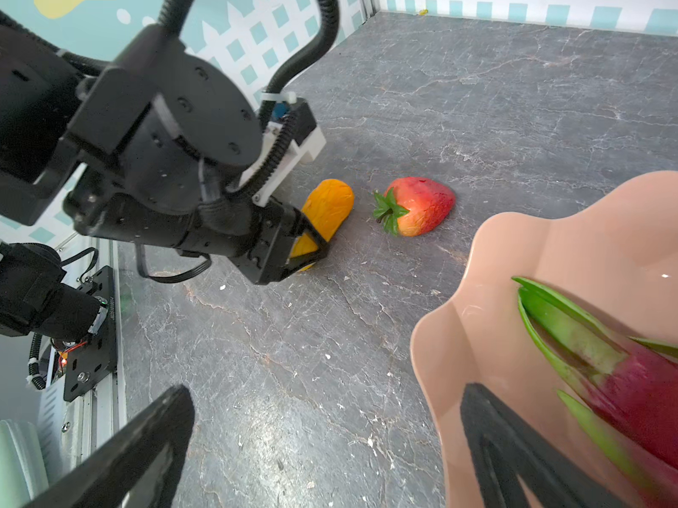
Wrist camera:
Moving straight along its axis, the tool tip reaches the level of the strawberry near (416, 202) after 19.1 centimetres.
The left/right gap between the gripper fingers and the strawberry near (416, 202) measures 8.7 centimetres right.
Measured against the claw, the fruit bowl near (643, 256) lies right.
The approach depth from the fingertips to the yellow oblong fruit near (329, 203) is about 24.2 centimetres.
